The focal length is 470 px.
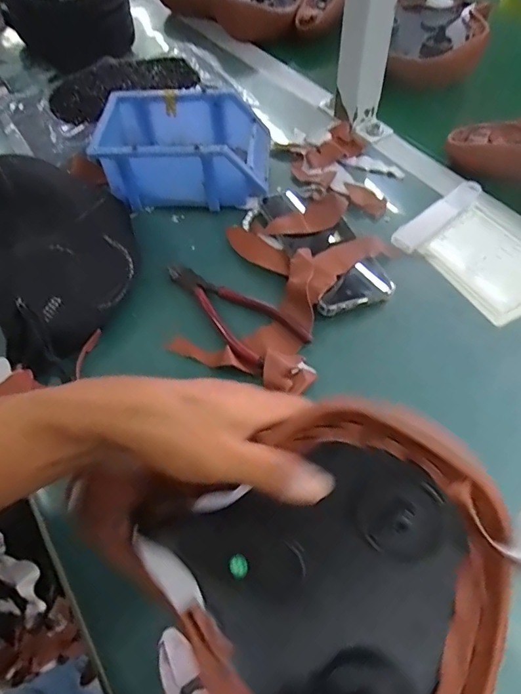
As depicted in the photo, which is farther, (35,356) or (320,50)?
(320,50)

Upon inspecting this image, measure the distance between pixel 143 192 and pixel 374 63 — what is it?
313 millimetres

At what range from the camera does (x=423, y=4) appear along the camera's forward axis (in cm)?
72.7

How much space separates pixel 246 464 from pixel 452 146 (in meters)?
0.50

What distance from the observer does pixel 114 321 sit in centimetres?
43.0

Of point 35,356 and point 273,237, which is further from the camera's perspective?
point 273,237

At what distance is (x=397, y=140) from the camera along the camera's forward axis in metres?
0.59

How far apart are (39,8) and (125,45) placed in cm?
14.0

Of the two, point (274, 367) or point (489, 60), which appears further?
point (489, 60)

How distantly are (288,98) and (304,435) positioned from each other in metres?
0.69

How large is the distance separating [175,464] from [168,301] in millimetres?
263

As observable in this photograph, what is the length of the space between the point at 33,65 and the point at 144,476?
2.825 ft

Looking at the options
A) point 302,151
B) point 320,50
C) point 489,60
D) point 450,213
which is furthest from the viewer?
point 489,60

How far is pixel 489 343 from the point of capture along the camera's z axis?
0.42 metres

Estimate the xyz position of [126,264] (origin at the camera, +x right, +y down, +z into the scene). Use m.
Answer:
(-0.126, -0.079, 0.441)

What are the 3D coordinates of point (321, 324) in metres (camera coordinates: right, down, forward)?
(0.056, -0.021, 0.423)

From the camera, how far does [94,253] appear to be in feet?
1.45

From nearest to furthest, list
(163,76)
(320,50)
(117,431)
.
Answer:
1. (117,431)
2. (163,76)
3. (320,50)

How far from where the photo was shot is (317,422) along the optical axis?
23.2cm

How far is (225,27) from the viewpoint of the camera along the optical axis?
0.77 metres

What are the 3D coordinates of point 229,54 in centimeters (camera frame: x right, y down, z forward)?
(-5.3, -49.4, 78.4)

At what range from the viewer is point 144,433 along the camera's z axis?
0.22 meters

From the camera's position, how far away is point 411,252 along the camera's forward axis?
0.47 m
